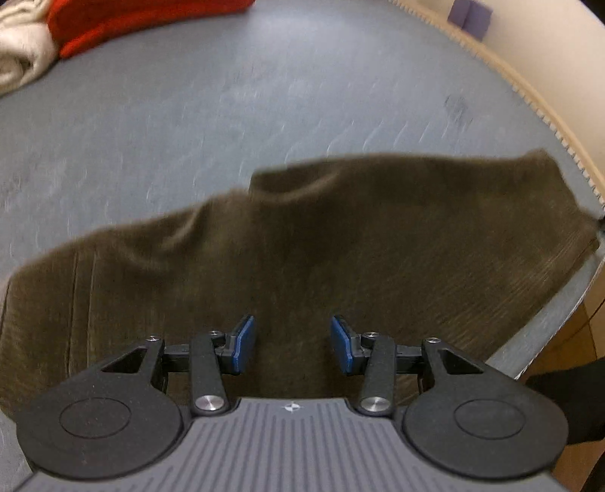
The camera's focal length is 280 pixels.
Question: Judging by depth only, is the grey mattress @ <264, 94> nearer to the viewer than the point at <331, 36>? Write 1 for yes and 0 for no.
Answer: 1

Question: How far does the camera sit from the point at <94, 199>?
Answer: about 26.8 centimetres

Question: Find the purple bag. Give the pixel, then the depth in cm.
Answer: This image doesn't seem to have a purple bag in it.

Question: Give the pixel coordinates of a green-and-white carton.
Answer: There isn't a green-and-white carton in this view.

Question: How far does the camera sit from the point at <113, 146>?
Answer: about 30.8 centimetres

